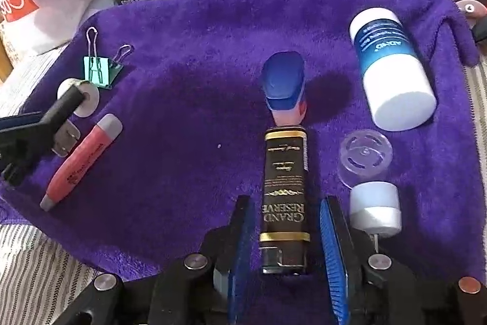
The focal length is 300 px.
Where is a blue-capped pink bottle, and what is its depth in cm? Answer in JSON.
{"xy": [284, 89], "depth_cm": 15.0}
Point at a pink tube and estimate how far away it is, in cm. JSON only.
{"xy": [82, 160], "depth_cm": 17.1}
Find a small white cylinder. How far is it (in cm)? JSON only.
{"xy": [375, 206], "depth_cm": 12.0}
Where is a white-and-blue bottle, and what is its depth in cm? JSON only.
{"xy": [390, 74], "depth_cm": 14.5}
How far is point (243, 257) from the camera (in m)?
0.086
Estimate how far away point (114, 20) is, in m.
0.252
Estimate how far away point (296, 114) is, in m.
0.160
